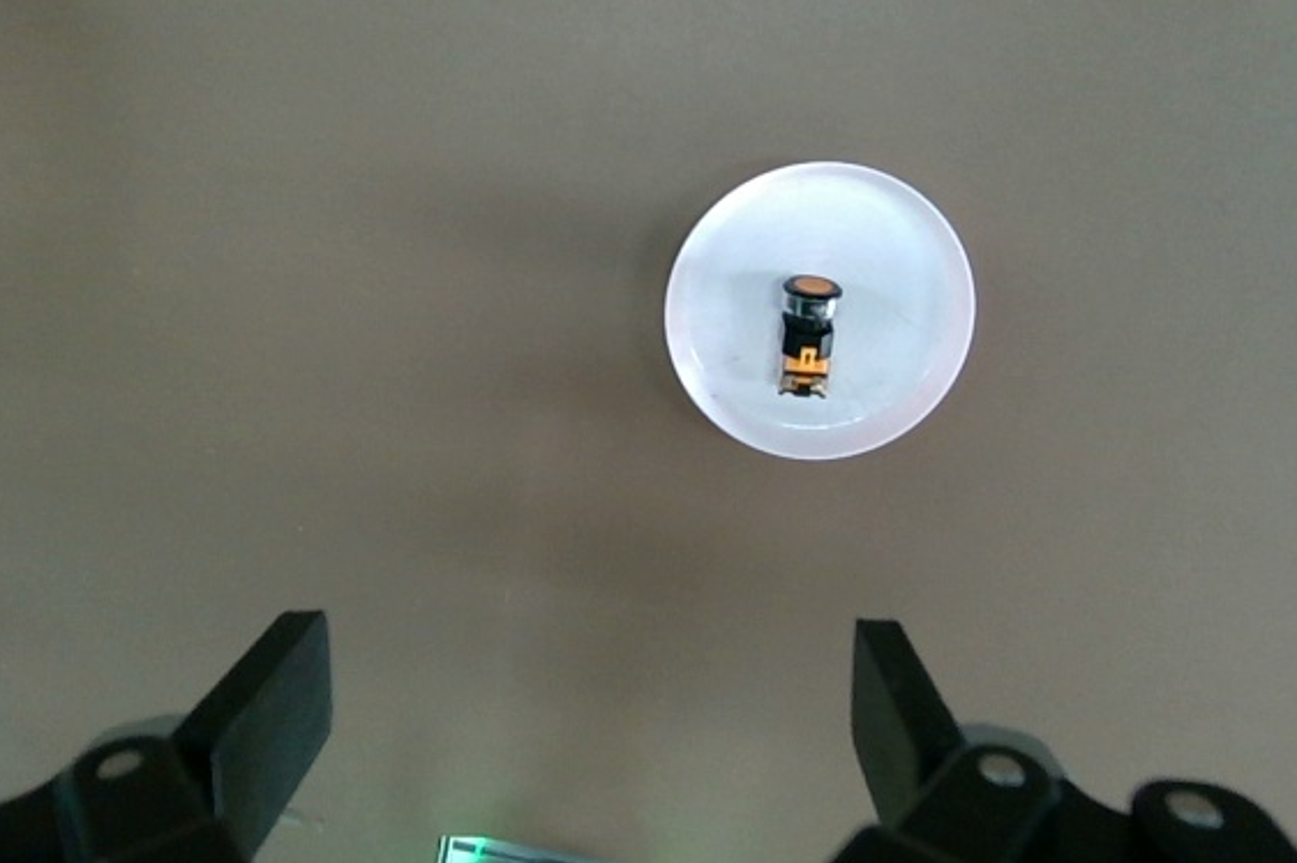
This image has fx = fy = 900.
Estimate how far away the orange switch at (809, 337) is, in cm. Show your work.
Physical span: about 7.0 cm
Opposite edges: (804, 396), (814, 279)
Span in pixels = sqrt((814 - 804)^2 + (396 - 279)^2) = 117 px
Depth = focal length * physical span / span in pixels = 900 * 7.0 / 117 = 53.8 cm
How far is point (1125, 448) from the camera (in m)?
0.569
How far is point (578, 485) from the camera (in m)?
0.591
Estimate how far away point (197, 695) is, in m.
0.647
